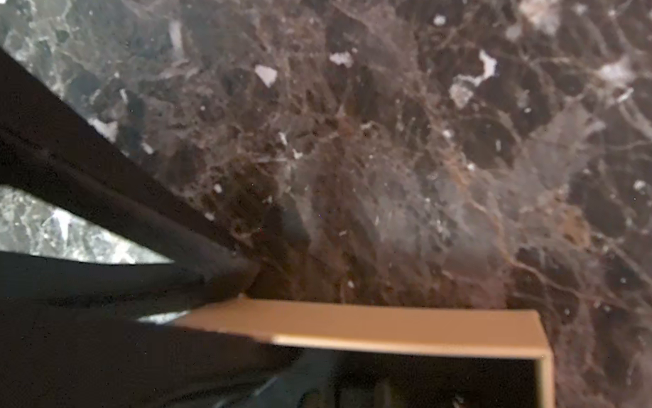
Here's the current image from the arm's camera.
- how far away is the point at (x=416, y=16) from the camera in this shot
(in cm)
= 10
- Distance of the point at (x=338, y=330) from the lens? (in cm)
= 10
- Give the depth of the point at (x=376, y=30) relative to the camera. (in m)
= 0.11
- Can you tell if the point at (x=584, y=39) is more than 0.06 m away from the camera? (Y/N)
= Y.
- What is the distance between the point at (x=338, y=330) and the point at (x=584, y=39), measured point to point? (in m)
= 0.07
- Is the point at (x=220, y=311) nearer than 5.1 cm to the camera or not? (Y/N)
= N.
